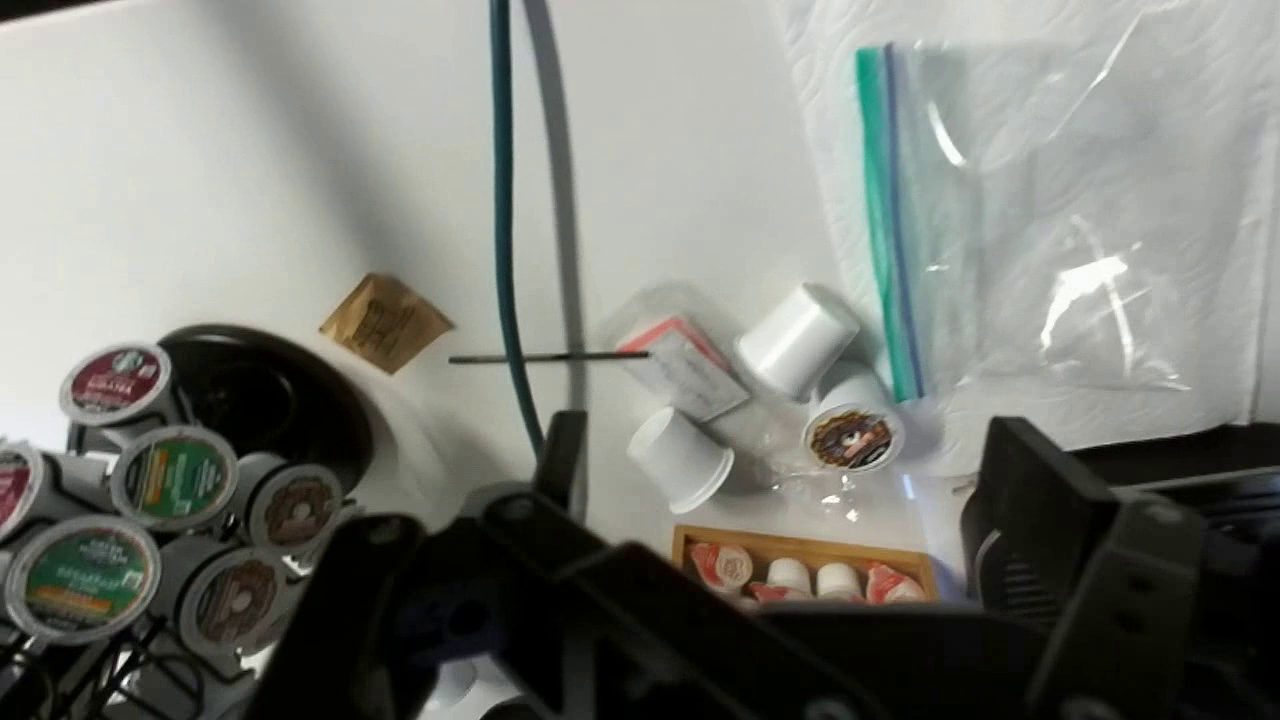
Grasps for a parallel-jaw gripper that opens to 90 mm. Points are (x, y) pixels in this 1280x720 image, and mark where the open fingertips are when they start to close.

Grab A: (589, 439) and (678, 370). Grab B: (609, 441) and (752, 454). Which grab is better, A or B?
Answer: B

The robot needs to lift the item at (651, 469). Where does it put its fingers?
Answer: [[642, 482], [722, 418]]

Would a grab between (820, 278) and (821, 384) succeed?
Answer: No

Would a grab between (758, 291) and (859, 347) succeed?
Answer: Yes

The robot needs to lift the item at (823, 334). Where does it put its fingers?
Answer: [[750, 378], [859, 275]]

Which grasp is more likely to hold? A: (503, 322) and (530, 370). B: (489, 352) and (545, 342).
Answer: B

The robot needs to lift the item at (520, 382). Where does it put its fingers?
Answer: [[491, 348], [542, 348]]

